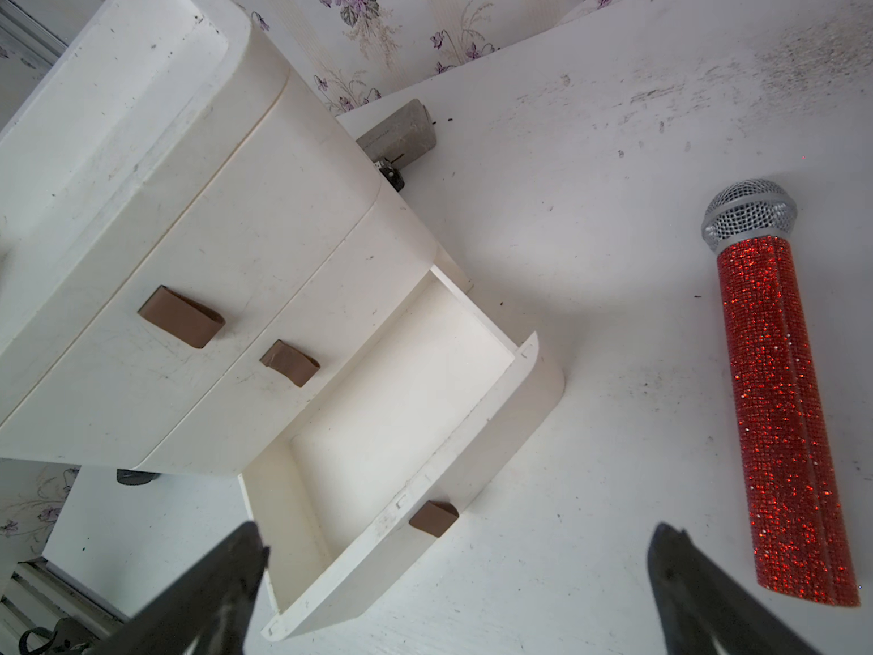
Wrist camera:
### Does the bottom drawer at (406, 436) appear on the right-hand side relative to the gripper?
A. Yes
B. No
B.

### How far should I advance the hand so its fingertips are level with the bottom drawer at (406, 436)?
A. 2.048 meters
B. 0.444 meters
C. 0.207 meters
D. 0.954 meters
C.

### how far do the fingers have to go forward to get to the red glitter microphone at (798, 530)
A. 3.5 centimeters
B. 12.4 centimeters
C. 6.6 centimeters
C.

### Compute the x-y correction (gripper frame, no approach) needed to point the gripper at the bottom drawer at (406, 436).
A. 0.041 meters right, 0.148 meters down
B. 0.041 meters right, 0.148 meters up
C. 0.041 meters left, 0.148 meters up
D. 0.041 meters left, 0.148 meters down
D.

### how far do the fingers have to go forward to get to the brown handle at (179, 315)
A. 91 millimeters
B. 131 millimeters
B.

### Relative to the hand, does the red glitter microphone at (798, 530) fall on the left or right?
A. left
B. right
B.

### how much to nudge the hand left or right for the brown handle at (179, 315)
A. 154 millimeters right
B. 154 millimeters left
B.

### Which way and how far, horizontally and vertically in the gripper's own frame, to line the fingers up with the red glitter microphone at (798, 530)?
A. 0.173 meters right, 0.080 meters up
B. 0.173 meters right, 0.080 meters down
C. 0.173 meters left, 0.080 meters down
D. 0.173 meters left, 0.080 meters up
B.

